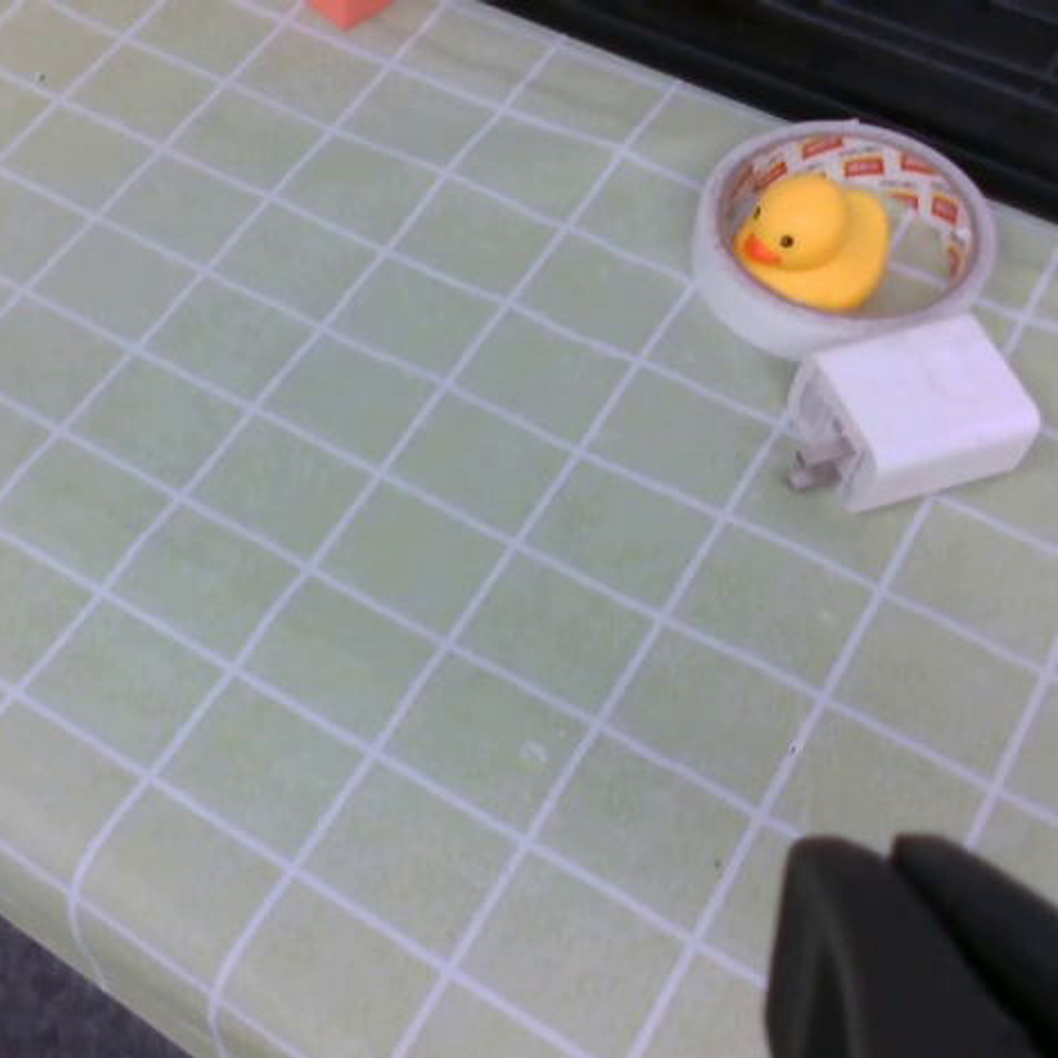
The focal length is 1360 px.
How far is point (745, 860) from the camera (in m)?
0.36
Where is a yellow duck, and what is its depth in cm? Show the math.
Pixel: (810, 242)
Opposite edges: (749, 215), (884, 266)
Apparent span = √((884 - 749)² + (266 - 215)²) = 144 px
True span ≈ 4.8 cm
Depth = focal length × true span / apparent span = 1360 × 4.8 / 144 = 45.3 cm
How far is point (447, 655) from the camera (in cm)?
39.2
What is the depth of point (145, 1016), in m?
0.42
